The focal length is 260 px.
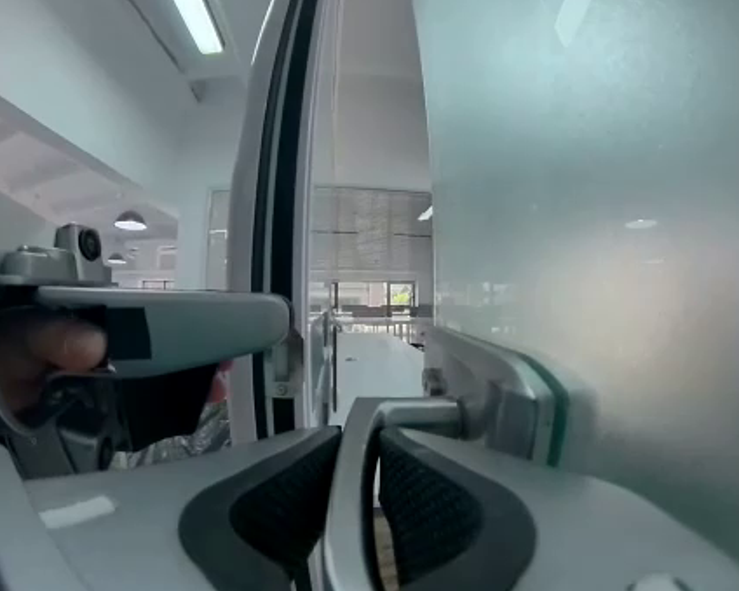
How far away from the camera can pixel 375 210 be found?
3317 mm

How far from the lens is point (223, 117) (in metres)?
2.75

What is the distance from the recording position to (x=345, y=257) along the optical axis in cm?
328.4

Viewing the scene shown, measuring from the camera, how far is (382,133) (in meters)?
3.28

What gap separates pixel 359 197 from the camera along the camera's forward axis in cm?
325.6

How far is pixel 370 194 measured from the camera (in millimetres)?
3279

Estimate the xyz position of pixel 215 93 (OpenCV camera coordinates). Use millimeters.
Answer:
(-1975, -2609, 2622)

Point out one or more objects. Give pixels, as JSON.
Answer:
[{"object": "metal door handle", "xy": [410, 417]}]

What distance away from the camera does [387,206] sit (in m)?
3.34

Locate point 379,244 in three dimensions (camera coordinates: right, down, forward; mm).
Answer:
(123, -652, 3355)

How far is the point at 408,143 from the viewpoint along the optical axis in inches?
133.83
